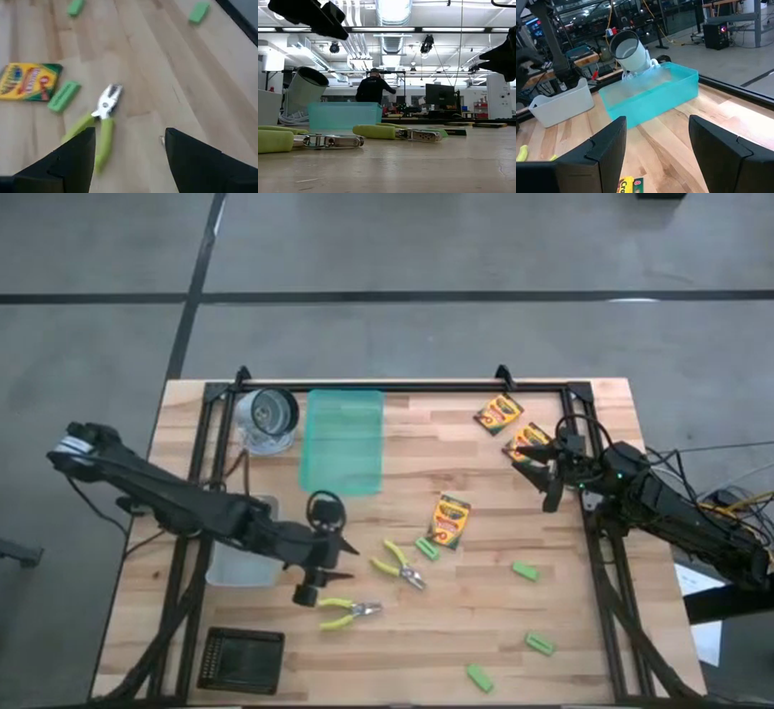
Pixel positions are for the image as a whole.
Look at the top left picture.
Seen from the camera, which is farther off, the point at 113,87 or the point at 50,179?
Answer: the point at 113,87
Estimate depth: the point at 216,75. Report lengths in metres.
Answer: 0.311m
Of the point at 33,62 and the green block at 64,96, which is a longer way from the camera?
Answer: the point at 33,62
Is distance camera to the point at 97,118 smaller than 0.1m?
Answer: no
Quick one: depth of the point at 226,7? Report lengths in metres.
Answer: 0.384m
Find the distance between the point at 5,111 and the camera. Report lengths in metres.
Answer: 0.298m
